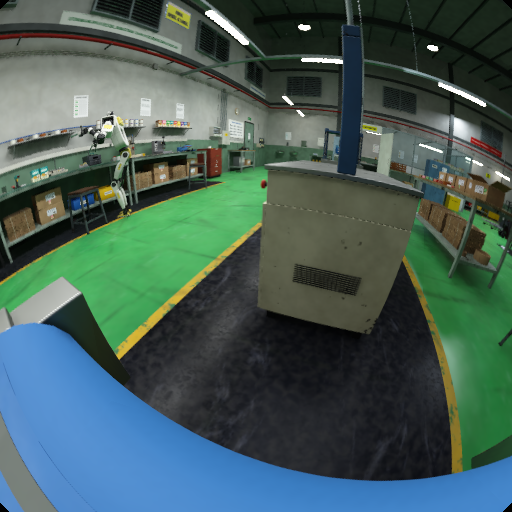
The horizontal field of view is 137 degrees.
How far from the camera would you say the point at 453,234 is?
1726 millimetres

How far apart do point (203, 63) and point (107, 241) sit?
6066 millimetres

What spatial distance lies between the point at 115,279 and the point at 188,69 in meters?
5.91

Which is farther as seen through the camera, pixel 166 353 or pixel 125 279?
pixel 125 279

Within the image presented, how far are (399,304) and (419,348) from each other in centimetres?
40.7

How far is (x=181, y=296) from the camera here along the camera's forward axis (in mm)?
1291

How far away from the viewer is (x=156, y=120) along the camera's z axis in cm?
388.9

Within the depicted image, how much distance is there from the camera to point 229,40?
186.88 inches

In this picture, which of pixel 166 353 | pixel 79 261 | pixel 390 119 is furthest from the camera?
pixel 390 119

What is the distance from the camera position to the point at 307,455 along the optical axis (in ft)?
1.67

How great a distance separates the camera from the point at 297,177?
29.96 inches

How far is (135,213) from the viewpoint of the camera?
2.88 metres

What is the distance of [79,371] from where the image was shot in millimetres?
54

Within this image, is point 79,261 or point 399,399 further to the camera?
point 79,261

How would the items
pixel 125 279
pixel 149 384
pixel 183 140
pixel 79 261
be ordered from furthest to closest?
pixel 183 140 > pixel 79 261 > pixel 125 279 > pixel 149 384

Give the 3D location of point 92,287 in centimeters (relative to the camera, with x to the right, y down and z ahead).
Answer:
(-123.0, 23.7, 127.4)

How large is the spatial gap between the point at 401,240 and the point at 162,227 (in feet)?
7.75

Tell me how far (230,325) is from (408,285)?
1.44 m

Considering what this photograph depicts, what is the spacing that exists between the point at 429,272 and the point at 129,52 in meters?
6.13

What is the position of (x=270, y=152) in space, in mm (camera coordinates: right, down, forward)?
(796, -5685, 10821)

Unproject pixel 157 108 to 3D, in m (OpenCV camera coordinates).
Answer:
(-2.277, -3.410, 3.767)

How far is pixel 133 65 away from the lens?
2644 mm

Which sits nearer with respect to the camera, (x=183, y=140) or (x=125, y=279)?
(x=125, y=279)
